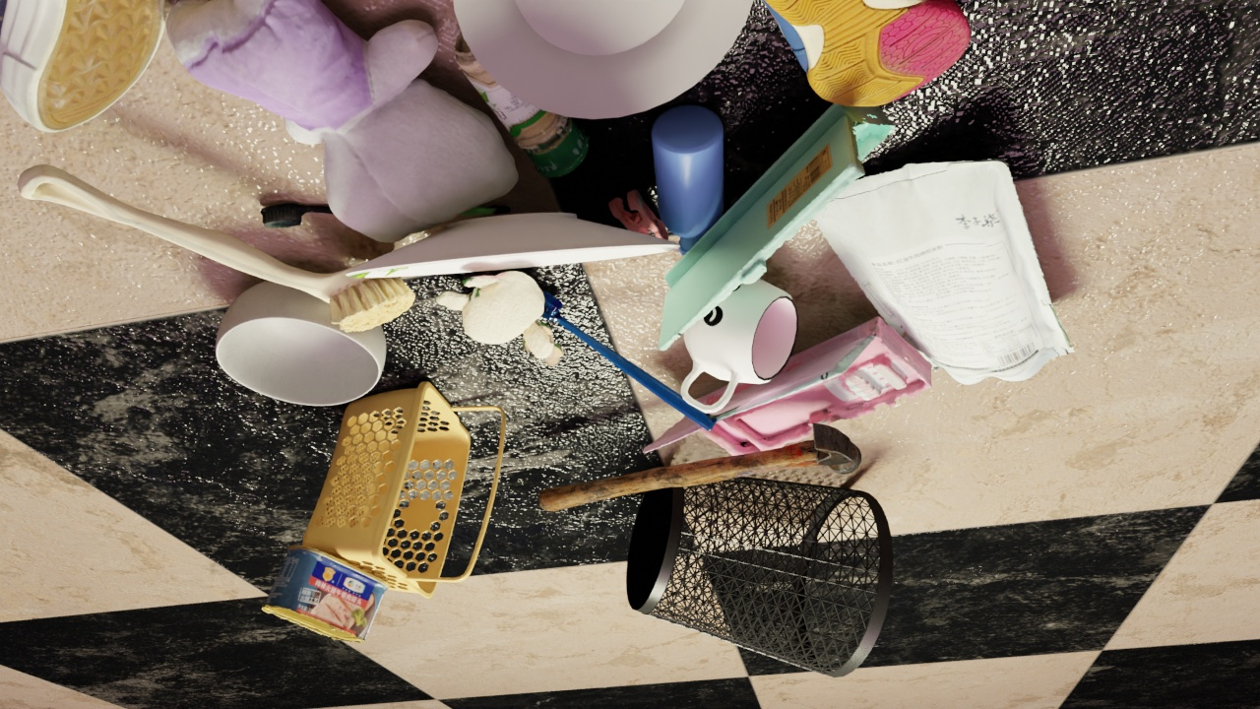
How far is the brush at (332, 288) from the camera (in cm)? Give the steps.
Opposite edges: (19, 188), (403, 314)
Actual size across the view ≈ 28.9 cm
Size in the image = sqrt((403 - 19)^2 + (314 - 188)^2) = 404 px
Focal length ≈ 900 px
Depth = focal length * actual size / size in the image = 900 * 28.9 / 404 = 64.4 cm
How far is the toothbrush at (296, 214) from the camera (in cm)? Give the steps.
Opposite edges: (261, 212), (509, 212)
Actual size across the view ≈ 18.8 cm
Size in the image = 509 - 261 = 248 px
Depth = focal length * actual size / size in the image = 900 * 18.8 / 248 = 68.2 cm
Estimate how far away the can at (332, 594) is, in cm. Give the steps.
Opposite edges: (277, 575), (374, 618)
Actual size across the view ≈ 9.6 cm
Size in the image = sqrt((374 - 277)^2 + (618 - 575)^2) = 106 px
Depth = focal length * actual size / size in the image = 900 * 9.6 / 106 = 81.5 cm
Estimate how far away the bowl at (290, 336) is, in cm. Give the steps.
Opposite edges: (222, 318), (377, 384)
Actual size across the view ≈ 14.2 cm
Size in the image = sqrt((377 - 222)^2 + (384 - 318)^2) = 168 px
Depth = focal length * actual size / size in the image = 900 * 14.2 / 168 = 76.1 cm
